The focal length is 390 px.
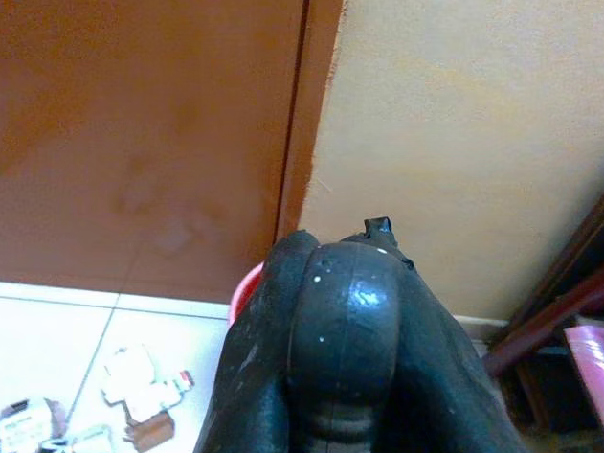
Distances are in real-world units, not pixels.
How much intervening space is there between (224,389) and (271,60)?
0.466 meters

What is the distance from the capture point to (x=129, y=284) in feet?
2.814

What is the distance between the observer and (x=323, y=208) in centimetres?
64.7

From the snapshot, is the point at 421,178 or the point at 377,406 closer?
the point at 377,406

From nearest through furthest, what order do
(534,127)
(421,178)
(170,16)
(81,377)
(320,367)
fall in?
(320,367), (170,16), (534,127), (421,178), (81,377)

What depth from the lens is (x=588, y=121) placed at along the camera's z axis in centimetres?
49.6

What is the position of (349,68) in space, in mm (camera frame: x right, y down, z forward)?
(57, -188, 464)

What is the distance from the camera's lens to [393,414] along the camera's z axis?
2.43 inches

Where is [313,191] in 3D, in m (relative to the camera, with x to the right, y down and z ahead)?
(0.018, -0.056, 0.620)

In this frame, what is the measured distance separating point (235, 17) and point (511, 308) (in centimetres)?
78.7

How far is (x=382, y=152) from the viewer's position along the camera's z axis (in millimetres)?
552

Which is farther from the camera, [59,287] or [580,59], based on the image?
[59,287]

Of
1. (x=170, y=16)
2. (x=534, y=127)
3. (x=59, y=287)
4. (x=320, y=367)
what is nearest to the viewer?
(x=320, y=367)

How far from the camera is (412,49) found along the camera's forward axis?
44.2cm

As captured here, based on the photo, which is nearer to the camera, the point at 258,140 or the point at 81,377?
the point at 258,140

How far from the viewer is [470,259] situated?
0.722m

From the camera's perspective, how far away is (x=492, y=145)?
1.739 feet

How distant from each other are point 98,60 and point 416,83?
0.392 meters

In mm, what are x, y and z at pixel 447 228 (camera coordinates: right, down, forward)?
(245, 3, 659)

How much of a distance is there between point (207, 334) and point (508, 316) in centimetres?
66.7

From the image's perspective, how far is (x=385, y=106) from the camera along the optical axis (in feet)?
1.636

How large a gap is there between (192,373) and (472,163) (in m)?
0.648

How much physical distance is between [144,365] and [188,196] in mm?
370
